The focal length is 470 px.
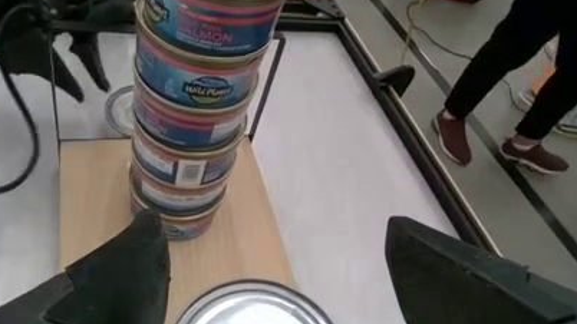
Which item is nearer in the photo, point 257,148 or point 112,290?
point 112,290

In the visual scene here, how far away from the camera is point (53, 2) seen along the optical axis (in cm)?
39.0

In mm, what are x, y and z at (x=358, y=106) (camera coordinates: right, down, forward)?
(98, -80, 686)

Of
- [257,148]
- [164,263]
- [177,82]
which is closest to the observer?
[164,263]

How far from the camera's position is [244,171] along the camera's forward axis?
1.589 feet

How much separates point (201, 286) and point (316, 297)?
0.130 metres

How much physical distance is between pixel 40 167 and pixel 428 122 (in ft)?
6.394

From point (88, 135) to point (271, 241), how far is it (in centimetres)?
24.6

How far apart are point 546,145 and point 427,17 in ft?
3.340

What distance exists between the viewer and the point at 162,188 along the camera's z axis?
0.354 metres

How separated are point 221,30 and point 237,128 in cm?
9.2

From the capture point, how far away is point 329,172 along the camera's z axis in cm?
58.4

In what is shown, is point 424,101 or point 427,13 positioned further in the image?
point 427,13

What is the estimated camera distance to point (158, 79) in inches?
11.11

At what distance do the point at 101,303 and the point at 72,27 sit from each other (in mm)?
412

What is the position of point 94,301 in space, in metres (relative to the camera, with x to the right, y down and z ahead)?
(-0.027, 0.020, 0.063)

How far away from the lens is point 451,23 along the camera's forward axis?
9.530 feet

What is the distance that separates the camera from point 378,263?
1.698ft

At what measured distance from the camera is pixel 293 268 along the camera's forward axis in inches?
18.93

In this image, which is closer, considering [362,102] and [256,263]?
[256,263]

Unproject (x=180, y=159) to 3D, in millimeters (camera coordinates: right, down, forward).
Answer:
(-78, -2, 326)

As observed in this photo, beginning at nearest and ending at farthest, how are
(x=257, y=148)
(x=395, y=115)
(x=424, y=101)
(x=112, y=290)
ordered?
(x=112, y=290), (x=257, y=148), (x=395, y=115), (x=424, y=101)

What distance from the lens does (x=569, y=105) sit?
71.59 inches
